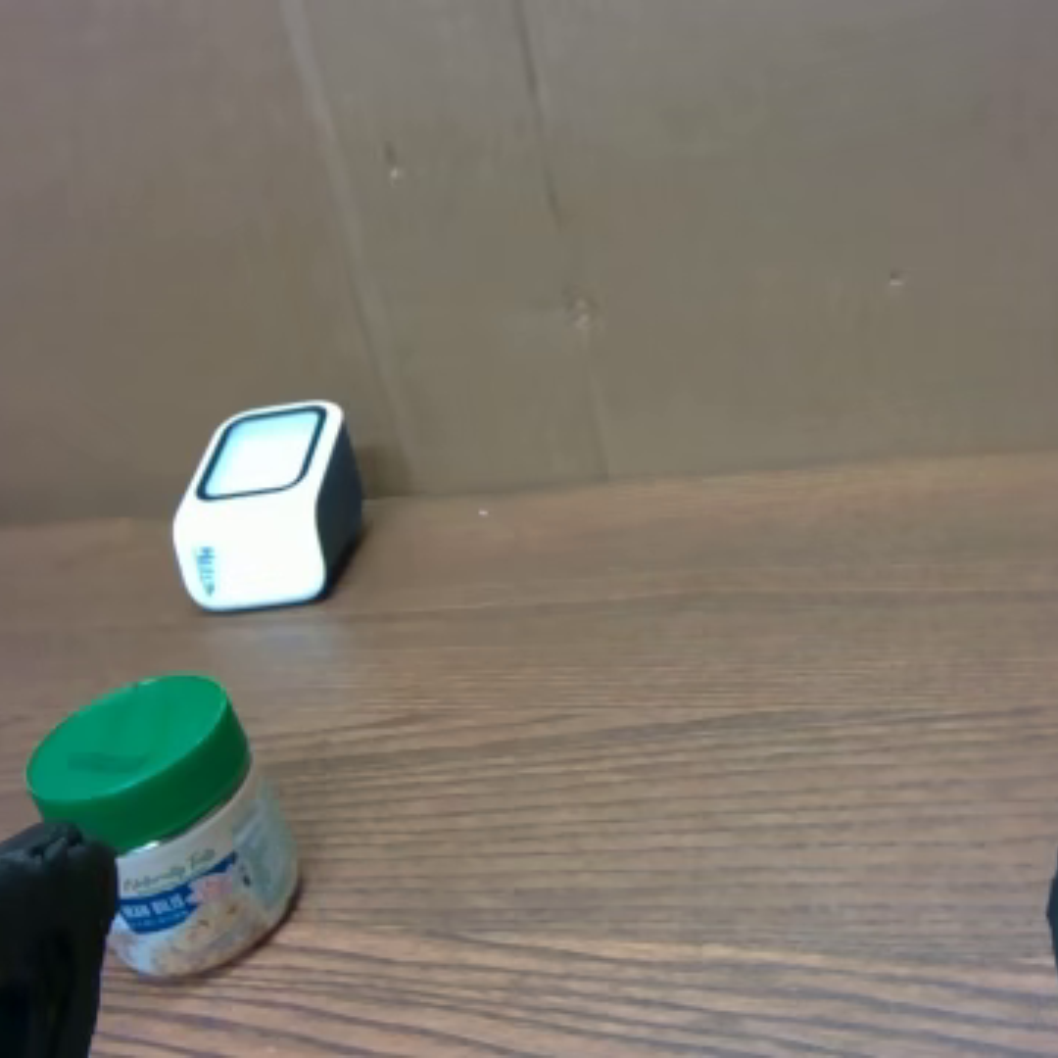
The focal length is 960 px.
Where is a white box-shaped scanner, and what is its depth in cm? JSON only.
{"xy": [265, 530], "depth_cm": 54.9}
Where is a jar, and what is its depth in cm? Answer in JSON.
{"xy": [142, 774], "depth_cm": 29.5}
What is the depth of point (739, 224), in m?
0.566
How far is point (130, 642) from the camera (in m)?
0.564
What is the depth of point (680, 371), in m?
0.615
